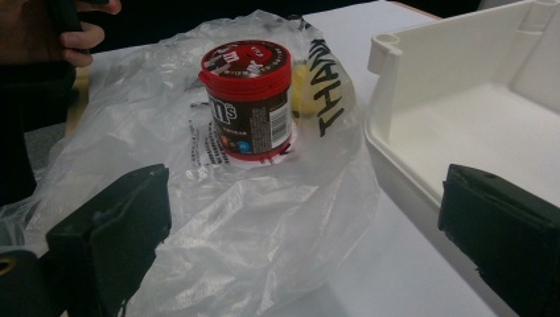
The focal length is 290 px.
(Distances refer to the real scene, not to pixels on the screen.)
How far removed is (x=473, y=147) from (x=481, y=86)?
10.0 cm

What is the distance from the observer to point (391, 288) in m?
0.159

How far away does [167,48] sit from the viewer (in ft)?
0.937

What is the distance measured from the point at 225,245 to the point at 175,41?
23.8cm

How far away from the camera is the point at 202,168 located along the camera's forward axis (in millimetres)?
189

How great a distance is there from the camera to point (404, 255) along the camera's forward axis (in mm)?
172

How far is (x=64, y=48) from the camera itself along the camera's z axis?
0.988 feet

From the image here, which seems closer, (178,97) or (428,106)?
(428,106)

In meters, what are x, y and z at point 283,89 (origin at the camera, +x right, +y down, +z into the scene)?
(0.003, -0.048, 0.200)

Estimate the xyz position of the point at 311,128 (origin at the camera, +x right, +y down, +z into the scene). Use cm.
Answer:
(2.6, -2.4, 23.8)

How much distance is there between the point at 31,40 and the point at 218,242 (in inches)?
12.07

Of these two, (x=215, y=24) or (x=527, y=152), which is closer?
(x=527, y=152)

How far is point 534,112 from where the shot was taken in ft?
0.869

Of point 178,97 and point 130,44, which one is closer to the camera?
point 178,97

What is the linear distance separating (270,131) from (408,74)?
12.9cm

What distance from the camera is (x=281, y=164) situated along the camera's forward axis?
218 millimetres

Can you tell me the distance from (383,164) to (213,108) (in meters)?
0.134

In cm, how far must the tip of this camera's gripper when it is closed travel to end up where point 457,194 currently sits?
5.2

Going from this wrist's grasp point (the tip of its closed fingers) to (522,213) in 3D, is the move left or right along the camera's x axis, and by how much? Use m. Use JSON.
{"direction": "right", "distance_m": 0.047}

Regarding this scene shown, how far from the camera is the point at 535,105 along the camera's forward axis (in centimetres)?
27.3

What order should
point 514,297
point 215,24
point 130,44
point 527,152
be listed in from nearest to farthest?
point 514,297 < point 527,152 < point 215,24 < point 130,44

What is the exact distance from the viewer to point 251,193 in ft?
0.560

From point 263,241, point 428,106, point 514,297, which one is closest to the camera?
point 514,297

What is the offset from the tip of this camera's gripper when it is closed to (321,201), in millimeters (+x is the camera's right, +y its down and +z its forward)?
(12, 15, 29)

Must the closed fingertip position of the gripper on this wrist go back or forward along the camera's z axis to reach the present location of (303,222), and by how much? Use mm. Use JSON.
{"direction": "forward", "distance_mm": 29}

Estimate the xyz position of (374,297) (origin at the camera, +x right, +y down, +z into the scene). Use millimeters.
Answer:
(52, 76, 156)
